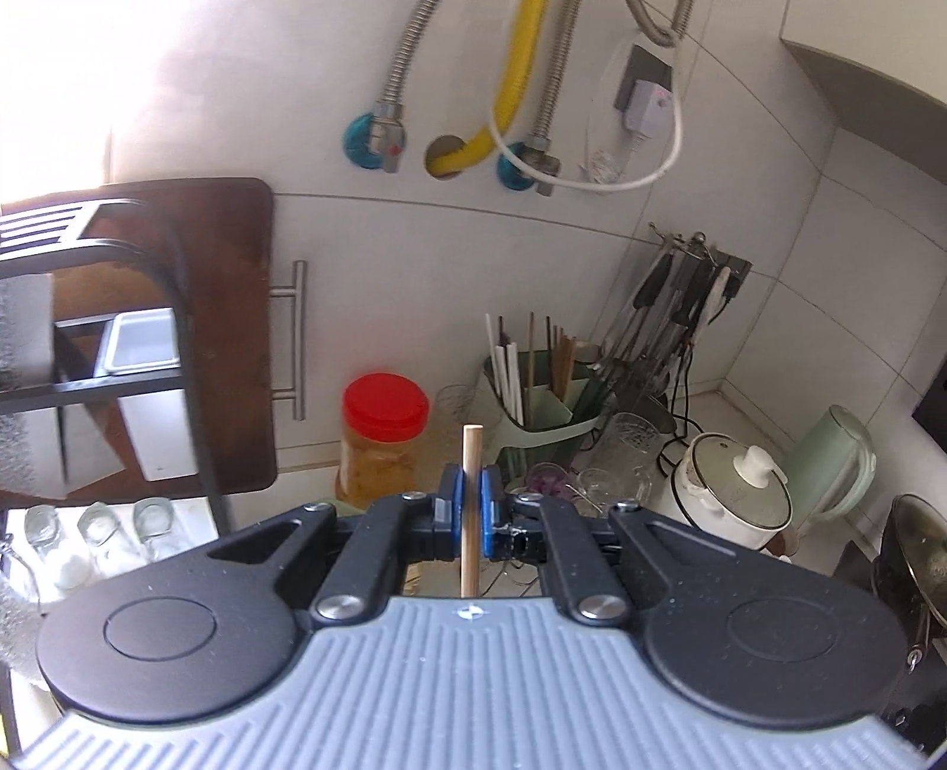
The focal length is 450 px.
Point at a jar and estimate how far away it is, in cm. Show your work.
Pixel: (383, 407)
Edges: (342, 438), (417, 444)
Size in the image = sqrt((417 - 342)^2 + (444 - 438)^2) = 75 px
Real size ≈ 7.7 cm
Distance = focal length * real size / size in the image = 450 * 7.7 / 75 = 46.2 cm
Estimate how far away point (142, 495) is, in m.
0.324
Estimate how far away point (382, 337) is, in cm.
46.7
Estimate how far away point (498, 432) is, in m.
0.505
